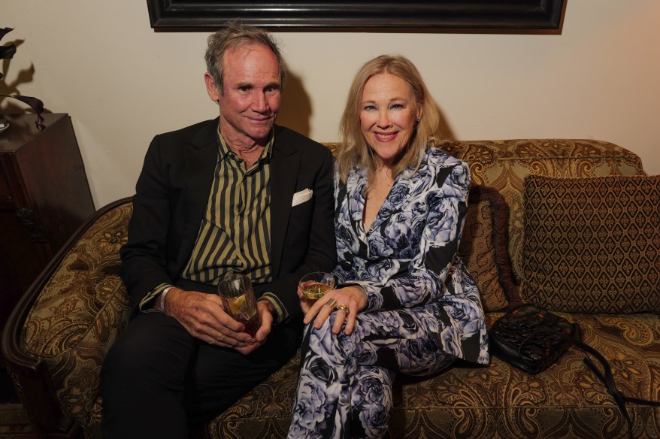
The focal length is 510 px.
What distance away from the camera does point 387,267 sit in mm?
1734

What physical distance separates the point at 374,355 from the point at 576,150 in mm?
1286

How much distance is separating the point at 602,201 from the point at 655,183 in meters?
0.22

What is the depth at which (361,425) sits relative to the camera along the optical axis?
138 centimetres

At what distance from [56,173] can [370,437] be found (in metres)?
1.65

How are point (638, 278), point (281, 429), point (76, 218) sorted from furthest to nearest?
point (76, 218)
point (638, 278)
point (281, 429)

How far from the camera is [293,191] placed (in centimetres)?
178

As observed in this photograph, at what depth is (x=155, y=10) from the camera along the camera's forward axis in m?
2.01

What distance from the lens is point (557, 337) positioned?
5.49 ft

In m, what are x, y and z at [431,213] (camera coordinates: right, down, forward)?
(0.33, -0.02, 1.67)

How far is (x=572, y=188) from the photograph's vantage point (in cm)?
193

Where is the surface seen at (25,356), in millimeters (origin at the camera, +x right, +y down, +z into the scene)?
(-855, 385, 1427)

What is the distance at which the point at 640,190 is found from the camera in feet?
6.31

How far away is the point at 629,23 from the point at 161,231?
2.05 m

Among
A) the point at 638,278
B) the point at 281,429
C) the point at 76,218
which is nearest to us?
the point at 281,429

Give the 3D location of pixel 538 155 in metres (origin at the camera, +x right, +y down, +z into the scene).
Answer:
(0.85, -0.26, 2.07)

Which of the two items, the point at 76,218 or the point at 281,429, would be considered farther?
the point at 76,218

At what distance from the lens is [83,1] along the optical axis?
202 centimetres

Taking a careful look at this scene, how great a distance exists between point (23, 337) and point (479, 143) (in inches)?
69.8

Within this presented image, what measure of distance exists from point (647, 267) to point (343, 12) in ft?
4.95

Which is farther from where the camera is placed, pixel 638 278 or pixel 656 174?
pixel 656 174

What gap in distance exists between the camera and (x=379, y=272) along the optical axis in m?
1.75

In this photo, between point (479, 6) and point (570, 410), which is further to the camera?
point (479, 6)
